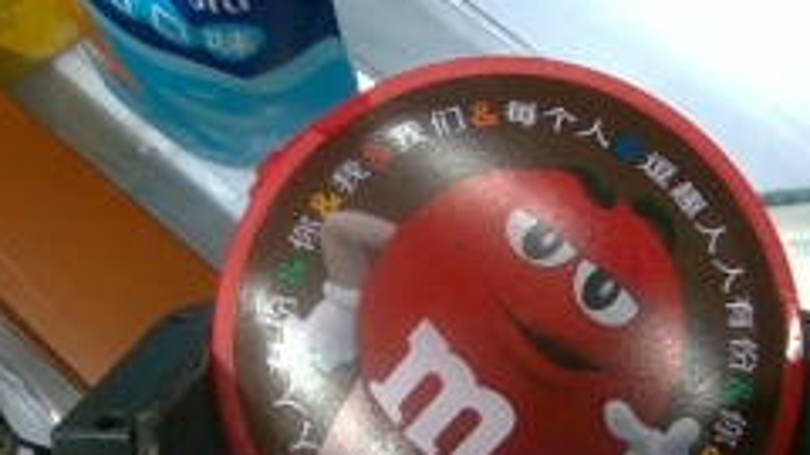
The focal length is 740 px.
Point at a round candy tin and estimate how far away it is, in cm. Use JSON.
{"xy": [511, 345], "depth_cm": 8.2}
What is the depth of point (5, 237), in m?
0.20
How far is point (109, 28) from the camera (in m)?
0.20
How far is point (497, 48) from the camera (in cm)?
28.8
